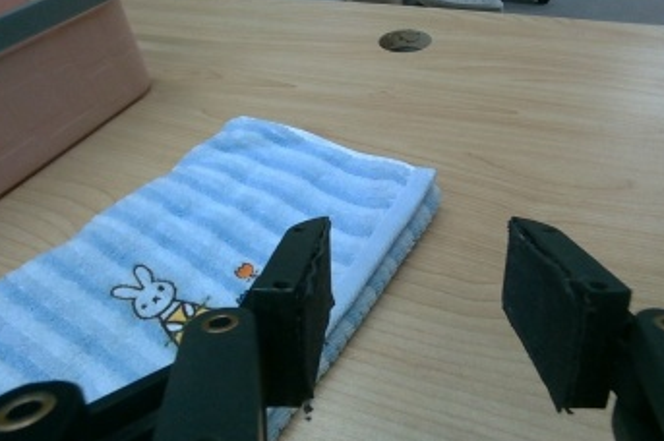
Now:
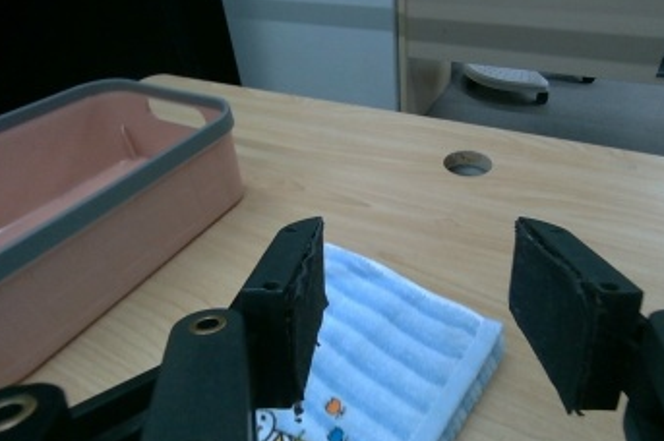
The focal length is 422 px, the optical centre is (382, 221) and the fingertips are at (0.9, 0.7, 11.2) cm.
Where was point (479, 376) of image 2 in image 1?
[409, 224]
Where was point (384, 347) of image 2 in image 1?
[304, 208]
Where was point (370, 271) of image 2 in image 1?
[289, 137]
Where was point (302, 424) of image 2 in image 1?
[208, 290]
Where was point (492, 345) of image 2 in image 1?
[425, 191]
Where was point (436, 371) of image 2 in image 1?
[362, 225]
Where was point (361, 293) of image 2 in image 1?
[278, 159]
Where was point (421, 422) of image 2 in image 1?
[343, 273]
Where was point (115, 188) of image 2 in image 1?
out of view
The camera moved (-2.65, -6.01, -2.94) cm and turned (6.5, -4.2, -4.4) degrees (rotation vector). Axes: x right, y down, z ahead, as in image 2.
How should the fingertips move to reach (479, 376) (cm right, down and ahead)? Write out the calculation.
Same point in image 1: (409, 224)
Lens distortion: small
Corrected for the turn = (409, 224) rotated by (-6.5, 4.2, 4.4) degrees = (438, 276)
Parallax in y = 276 - 376 = -100 px
Pixels from centre = 276 - 221 = 55 px
Depth = (focal length * move down - pixels from centre * move ahead) / parallax = (422 * (-6.01) - 55 * (-2.94)) / (-100) = (-2536.22 - (-161.7)) / (-100) = -2374.52 / (-100) = 23.7 cm
Right of the camera = (x - centre x) * depth / focal length = (479 - 382) * 23.7 / 422 = 5.4 cm
Down from the camera = (y - centre y) * depth / focal length = (376 - 221) * 23.7 / 422 = 8.7 cm
From the fingertips = (right, down, depth) - fingertips = (5.4, 8.7, 23.7) - (0.9, 0.7, 11.2) = (4.5, 8.0, 12.5) cm
Between the fingers? no
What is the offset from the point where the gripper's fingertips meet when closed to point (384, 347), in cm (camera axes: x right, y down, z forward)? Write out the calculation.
Same point in image 1: (304, 208)
Lens distortion: small
Corrected for the turn = (304, 208) rotated by (-6.5, 4.2, 4.4) degrees = (335, 251)
Parallax in y = 251 - 347 = -96 px
Pixels from centre = 251 - 221 = 30 px
Depth = (focal length * move down - pixels from centre * move ahead) / parallax = (422 * (-6.01) - 30 * (-2.94)) / (-96) = (-2536.22 - (-88.2)) / (-96) = -2448.02 / (-96) = 25.5 cm
Right of the camera = (x - centre x) * depth / focal length = (384 - 382) * 25.5 / 422 = 0.1 cm
Down from the camera = (y - centre y) * depth / focal length = (347 - 221) * 25.5 / 422 = 7.6 cm
From the fingertips = (right, down, depth) - fingertips = (0.1, 7.6, 25.5) - (0.9, 0.7, 11.2) = (-0.8, 6.9, 14.3) cm
Between the fingers? no
